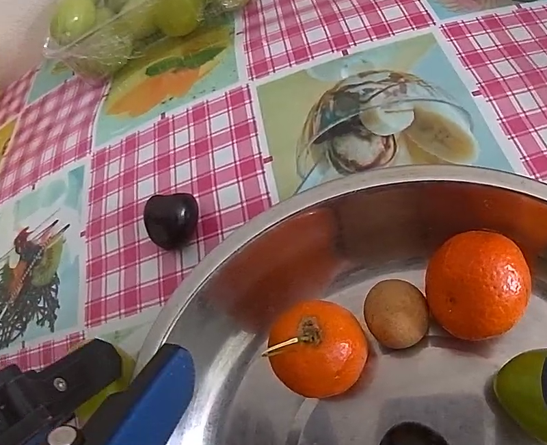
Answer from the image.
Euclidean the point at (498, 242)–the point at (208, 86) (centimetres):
20.5
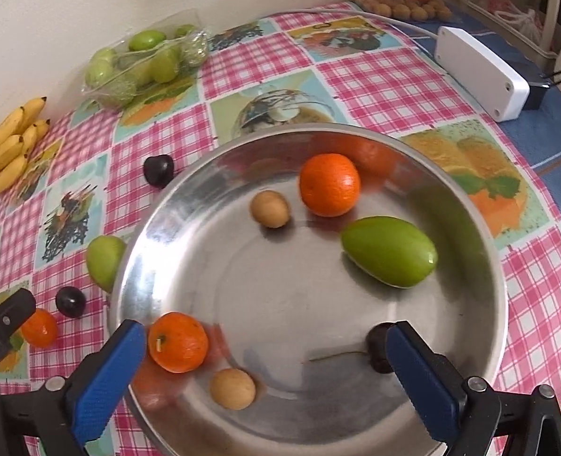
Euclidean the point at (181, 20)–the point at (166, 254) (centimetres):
36.9
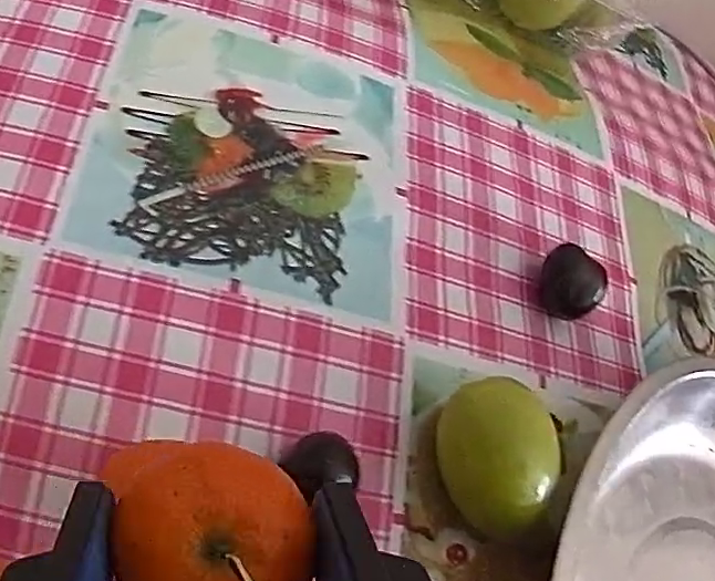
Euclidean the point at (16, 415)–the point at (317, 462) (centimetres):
8.5
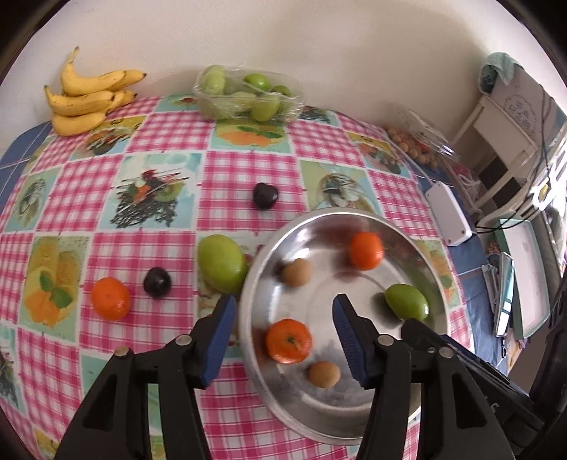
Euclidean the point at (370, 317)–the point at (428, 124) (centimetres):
47.5
